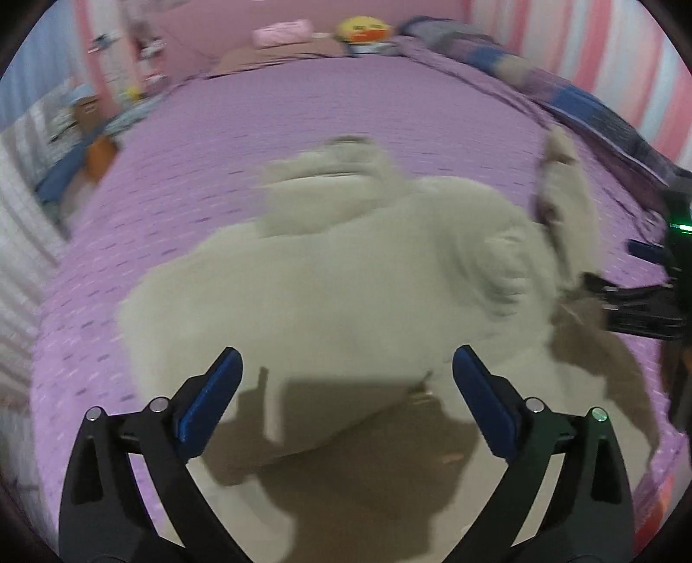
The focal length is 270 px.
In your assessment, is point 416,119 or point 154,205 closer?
point 154,205

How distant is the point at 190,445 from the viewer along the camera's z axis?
5.8 cm

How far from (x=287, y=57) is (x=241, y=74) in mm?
332

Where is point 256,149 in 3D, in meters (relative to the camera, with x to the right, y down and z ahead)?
(-0.136, -0.193, 0.357)

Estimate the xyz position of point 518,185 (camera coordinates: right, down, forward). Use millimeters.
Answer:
(261, -139, 328)

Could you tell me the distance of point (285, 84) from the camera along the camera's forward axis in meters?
0.565

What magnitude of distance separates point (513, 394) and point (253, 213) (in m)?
0.281

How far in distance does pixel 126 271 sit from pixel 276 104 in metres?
0.446

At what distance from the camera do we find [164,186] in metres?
0.316

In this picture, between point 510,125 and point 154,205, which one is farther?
point 510,125

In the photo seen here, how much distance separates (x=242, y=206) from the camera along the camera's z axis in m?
0.284

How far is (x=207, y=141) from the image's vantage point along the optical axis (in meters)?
0.386

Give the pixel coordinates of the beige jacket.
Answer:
(346, 277)

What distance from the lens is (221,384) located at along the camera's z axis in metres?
0.085

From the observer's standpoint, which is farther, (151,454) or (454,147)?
(454,147)

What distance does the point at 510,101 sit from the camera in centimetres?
61.9

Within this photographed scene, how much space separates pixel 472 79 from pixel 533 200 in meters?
0.803

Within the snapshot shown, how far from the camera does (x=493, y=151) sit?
1.252 ft
